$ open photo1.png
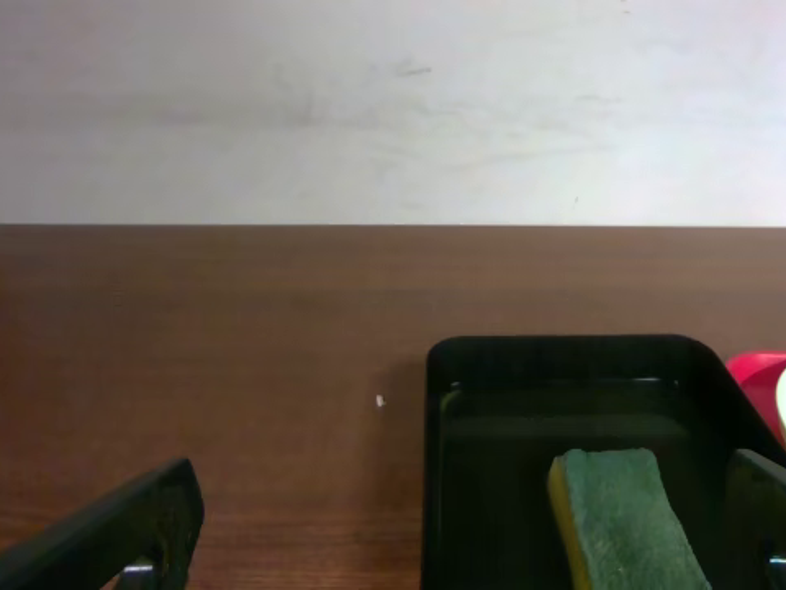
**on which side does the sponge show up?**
right

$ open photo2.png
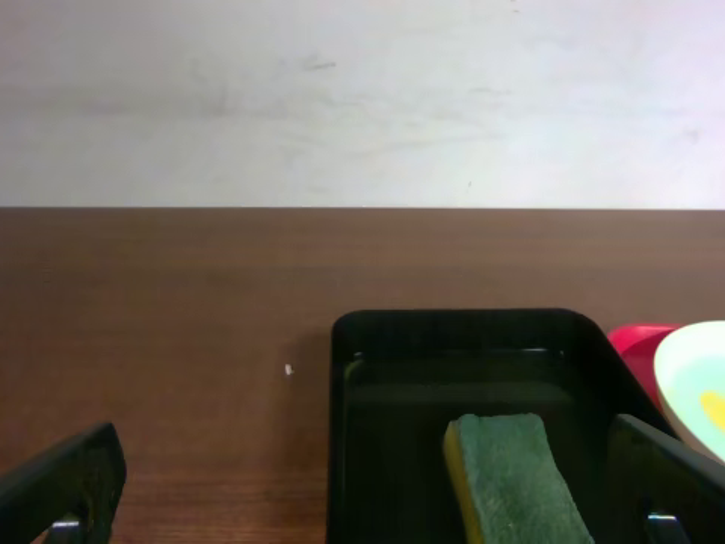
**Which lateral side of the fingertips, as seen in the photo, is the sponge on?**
right

